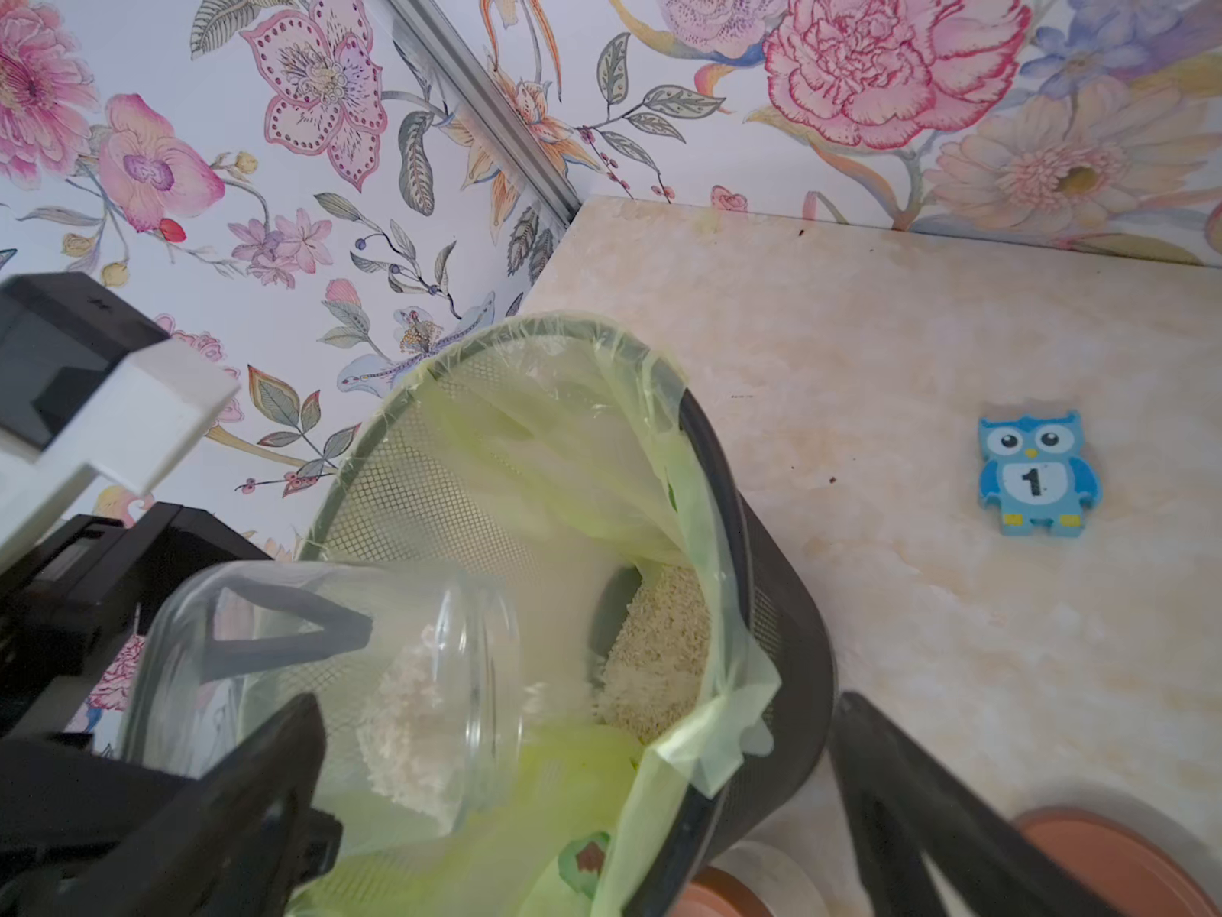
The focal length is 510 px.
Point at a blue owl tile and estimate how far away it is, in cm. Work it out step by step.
Pixel: (1042, 485)
Endpoints: (1034, 417), (1043, 526)
Size in the image = sqrt((1043 - 1034)**2 + (526 - 417)**2) = 109 px
Physical size ~ 6.3 cm
Distance = focal length * physical size / size in the image = 510 * 6.3 / 109 = 29.5 cm
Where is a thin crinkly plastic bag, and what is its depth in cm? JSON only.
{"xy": [522, 469], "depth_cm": 30.0}
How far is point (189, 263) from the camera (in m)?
0.512
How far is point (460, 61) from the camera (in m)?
0.575
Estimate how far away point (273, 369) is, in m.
0.595
